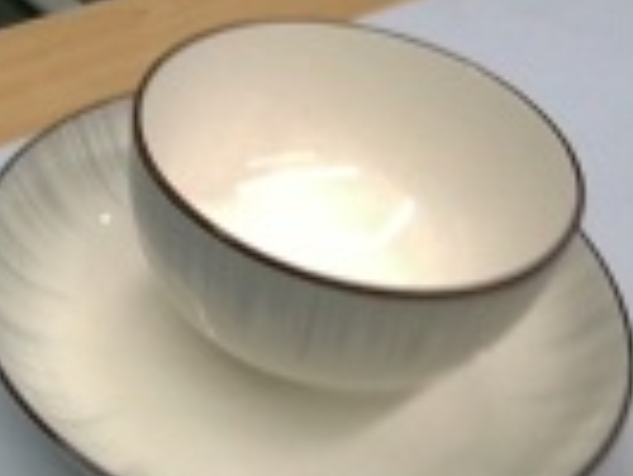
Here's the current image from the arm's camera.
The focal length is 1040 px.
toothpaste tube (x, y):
not in frame
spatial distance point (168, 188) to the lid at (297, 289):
not in the image
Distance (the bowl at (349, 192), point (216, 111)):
5 centimeters
